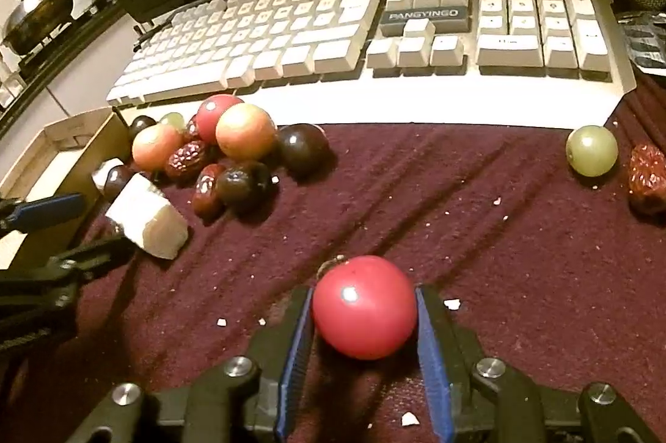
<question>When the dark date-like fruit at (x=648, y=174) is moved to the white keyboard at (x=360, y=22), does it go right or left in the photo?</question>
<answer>left</answer>
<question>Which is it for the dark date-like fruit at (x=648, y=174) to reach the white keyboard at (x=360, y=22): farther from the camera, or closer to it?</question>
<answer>farther</answer>
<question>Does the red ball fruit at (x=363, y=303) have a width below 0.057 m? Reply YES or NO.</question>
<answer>YES</answer>
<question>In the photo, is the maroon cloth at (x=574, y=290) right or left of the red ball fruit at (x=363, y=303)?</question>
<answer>right</answer>
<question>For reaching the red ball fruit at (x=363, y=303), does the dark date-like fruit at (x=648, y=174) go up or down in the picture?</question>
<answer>down</answer>
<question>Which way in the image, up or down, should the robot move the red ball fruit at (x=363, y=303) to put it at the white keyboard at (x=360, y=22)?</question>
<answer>up</answer>
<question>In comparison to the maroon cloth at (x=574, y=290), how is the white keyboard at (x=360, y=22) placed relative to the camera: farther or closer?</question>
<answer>farther</answer>
